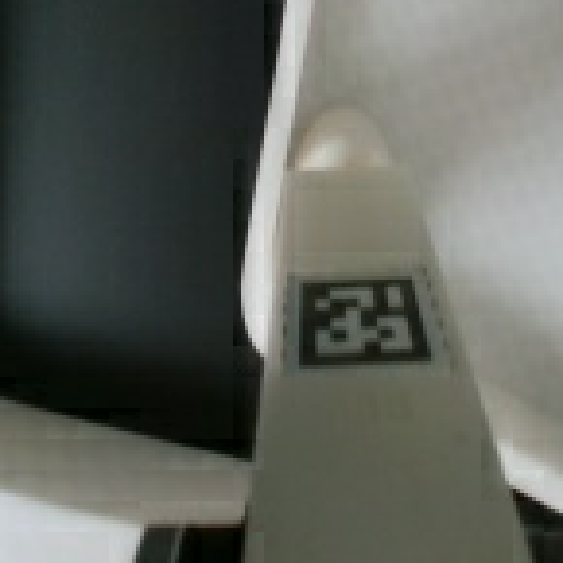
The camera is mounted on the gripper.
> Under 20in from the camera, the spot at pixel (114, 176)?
Yes
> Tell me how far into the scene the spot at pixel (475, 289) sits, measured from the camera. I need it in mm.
195mm
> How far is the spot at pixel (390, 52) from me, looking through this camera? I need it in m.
0.183m
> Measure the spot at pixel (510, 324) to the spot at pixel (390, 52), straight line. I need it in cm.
6.4cm
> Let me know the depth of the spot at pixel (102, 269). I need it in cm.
20.7cm
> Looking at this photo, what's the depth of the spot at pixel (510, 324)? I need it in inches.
7.7in
